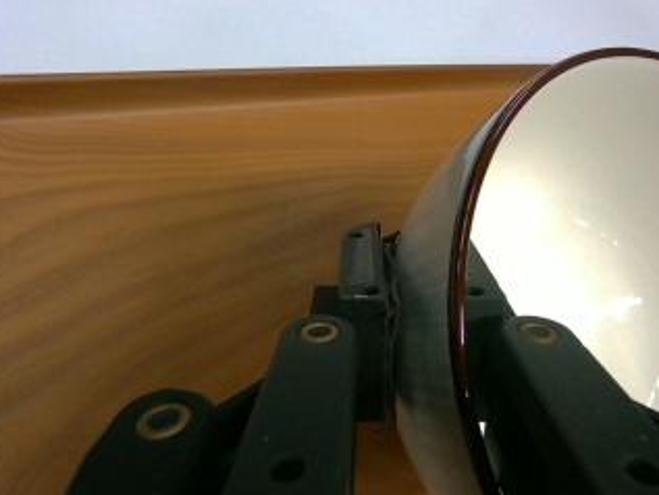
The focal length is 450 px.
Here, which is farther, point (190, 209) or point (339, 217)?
point (339, 217)

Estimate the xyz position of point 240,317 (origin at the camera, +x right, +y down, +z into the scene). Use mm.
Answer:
(-28, 22, 147)

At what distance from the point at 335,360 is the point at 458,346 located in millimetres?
18

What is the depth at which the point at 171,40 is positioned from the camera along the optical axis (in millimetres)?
183

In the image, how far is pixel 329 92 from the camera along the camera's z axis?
196mm

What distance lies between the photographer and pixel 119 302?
13.7cm

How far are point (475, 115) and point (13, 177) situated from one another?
199mm

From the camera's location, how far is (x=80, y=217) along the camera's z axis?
14.2cm

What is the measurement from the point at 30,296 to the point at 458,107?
0.20 m

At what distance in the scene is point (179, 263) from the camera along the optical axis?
14.7 centimetres

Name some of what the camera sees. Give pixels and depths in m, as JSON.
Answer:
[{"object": "bowl", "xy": [637, 238], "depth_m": 0.113}, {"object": "tray", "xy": [127, 206], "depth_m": 0.148}]

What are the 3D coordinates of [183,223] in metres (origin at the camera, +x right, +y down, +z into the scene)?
(-0.048, -0.008, 0.153)

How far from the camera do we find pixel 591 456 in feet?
0.15

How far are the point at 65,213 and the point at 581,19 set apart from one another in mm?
370

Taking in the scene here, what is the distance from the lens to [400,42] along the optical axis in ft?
0.78

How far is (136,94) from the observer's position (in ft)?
0.52

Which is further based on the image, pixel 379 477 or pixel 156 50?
pixel 156 50

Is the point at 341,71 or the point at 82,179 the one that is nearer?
the point at 82,179
